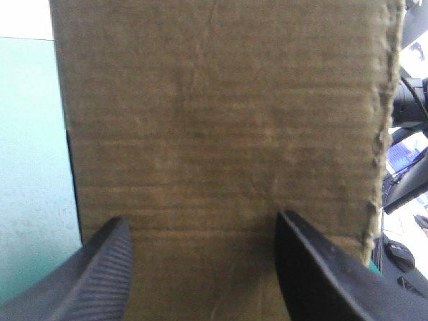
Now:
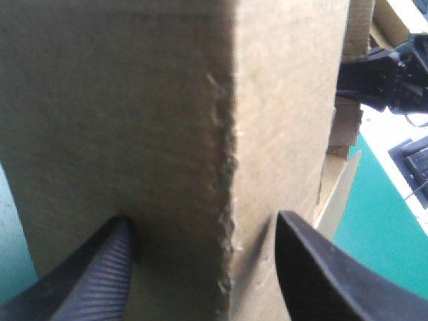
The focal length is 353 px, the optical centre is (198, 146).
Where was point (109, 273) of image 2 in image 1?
on the gripper
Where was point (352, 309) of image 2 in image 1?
on the gripper
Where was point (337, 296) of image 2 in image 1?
on the gripper
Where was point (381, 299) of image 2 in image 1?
on the gripper
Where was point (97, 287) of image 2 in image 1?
on the gripper
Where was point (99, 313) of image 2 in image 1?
on the gripper
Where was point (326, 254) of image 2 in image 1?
on the gripper
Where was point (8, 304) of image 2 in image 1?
on the gripper
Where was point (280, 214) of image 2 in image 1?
on the gripper
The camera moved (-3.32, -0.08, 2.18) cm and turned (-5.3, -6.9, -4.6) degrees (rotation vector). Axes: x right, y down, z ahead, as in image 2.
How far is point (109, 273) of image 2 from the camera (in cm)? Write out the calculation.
Same point in image 1: it moves with the camera, so can't triangulate
Depth by eye: about 9.4 cm
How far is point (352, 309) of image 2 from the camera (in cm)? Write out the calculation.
Same point in image 1: it moves with the camera, so can't triangulate
Depth by eye: about 6.5 cm
